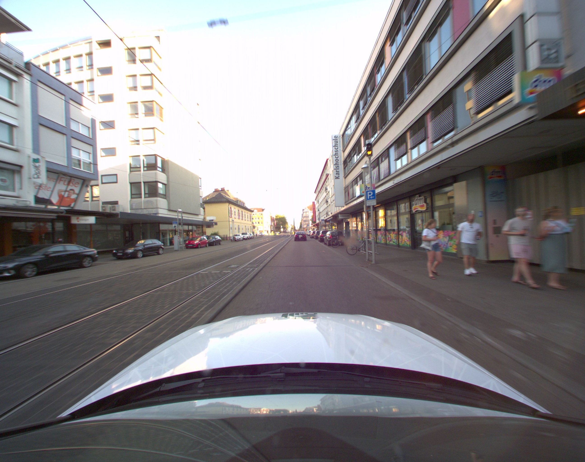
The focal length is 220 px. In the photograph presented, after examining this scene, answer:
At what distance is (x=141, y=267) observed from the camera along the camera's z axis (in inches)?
460

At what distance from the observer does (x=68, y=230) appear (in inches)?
694

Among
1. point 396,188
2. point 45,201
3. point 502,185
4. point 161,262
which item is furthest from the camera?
point 45,201

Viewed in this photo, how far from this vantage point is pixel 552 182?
6379mm

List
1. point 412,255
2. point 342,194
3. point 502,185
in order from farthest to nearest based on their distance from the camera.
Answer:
point 342,194
point 412,255
point 502,185

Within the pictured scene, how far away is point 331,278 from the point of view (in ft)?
23.1

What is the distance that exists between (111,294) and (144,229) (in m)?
24.7

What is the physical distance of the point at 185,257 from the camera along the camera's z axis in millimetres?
16154

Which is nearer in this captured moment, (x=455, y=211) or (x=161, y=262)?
(x=455, y=211)

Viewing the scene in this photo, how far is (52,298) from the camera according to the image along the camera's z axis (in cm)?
569

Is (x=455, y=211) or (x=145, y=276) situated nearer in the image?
(x=145, y=276)

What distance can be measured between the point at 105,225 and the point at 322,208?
47.9 metres

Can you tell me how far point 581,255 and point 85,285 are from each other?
1450 cm

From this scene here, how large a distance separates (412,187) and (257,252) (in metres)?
10.6

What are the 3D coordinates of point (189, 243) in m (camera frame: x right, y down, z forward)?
(-12.85, 1.63, 26.18)

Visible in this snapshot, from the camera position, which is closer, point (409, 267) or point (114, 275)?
point (409, 267)

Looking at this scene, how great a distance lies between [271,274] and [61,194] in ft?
63.2

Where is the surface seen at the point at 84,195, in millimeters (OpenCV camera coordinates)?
(-17409, -2802, 17986)

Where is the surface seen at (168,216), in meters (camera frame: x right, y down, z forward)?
(-16.51, -1.65, 28.15)

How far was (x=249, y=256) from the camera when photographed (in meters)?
13.4

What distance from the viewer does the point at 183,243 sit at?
23.8 meters

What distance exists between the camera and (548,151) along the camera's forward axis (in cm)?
679

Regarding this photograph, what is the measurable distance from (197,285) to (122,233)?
23598 mm
